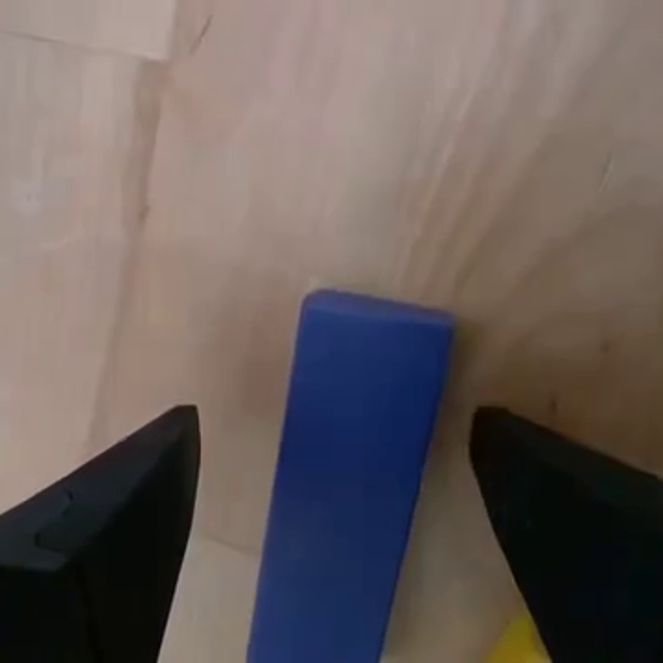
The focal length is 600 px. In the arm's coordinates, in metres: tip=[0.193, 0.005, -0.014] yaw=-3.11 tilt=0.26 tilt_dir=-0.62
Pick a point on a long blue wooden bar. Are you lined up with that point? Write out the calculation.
Long blue wooden bar: pixel (352, 468)
Where the gripper would land: (334, 440)
Offset right in the picture ≈ 0.005 m
Offset up in the picture ≈ 0.000 m
Picture right, in the arm's axes = (cos(yaw), sin(yaw)) = (cos(-3.11), sin(-3.11)) = (-1.000, -0.032)
Picture up, in the arm's axes = (-sin(yaw), cos(yaw)) = (0.032, -1.000)
Move = offset right × picture right + offset up × picture up = 0.005 × (-1.000, -0.032) + 0.000 × (0.032, -1.000) = (-0.005, 0.000) m
Goal = tip + move = (0.193, 0.005) + (-0.005, 0.000) = (0.188, 0.005) m
Length of the move = √((-0.005)² + 0.000²) = 0.005 m
Lined up (within 0.02 m)? 0.005 < 0.02, so yes
